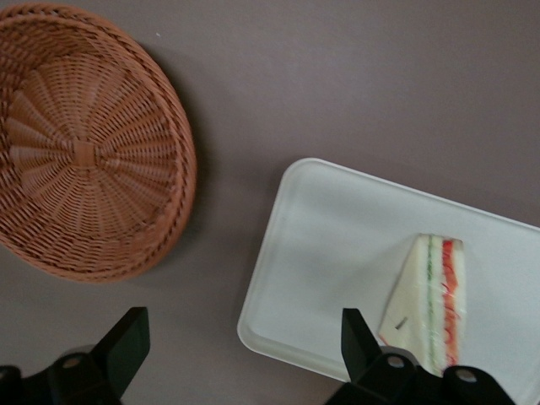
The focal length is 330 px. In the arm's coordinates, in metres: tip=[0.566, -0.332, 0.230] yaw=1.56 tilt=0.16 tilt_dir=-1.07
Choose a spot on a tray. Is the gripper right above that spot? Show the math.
Tray: pixel (343, 225)
Where the gripper would land: (287, 205)
Error right in the picture ~ 0.065 m
Error up in the picture ~ -0.023 m
Picture right, in the arm's axes = (cos(yaw), sin(yaw)) = (cos(1.56), sin(1.56)) = (0.011, 1.000)
Picture up, in the arm's axes = (-sin(yaw), cos(yaw)) = (-1.000, 0.011)
Move = error right * picture right + error up * picture up = 0.065 * (0.011, 1.000) + (-0.023) * (-1.000, 0.011) = (0.024, 0.065) m
Goal = tip + move = (0.566, -0.332) + (0.024, 0.065) = (0.590, -0.267) m
Length of the move = sqrt(0.024**2 + 0.065**2) = 0.069 m
Lined up (within 0.02 m)? 0.069 >= 0.02, so no
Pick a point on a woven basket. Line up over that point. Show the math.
Woven basket: pixel (98, 155)
Where the gripper would land: (287, 205)
Error right in the picture ~ -0.225 m
Error up in the picture ~ 0.058 m
Picture right, in the arm's axes = (cos(yaw), sin(yaw)) = (cos(1.56), sin(1.56)) = (0.011, 1.000)
Picture up, in the arm's axes = (-sin(yaw), cos(yaw)) = (-1.000, 0.011)
Move = error right * picture right + error up * picture up = -0.225 * (0.011, 1.000) + 0.058 * (-1.000, 0.011) = (-0.060, -0.224) m
Goal = tip + move = (0.566, -0.332) + (-0.060, -0.224) = (0.506, -0.556) m
Length of the move = sqrt((-0.060)**2 + (-0.224)**2) = 0.232 m
Already lined up (within 0.02 m)? 0.232 >= 0.02, so no
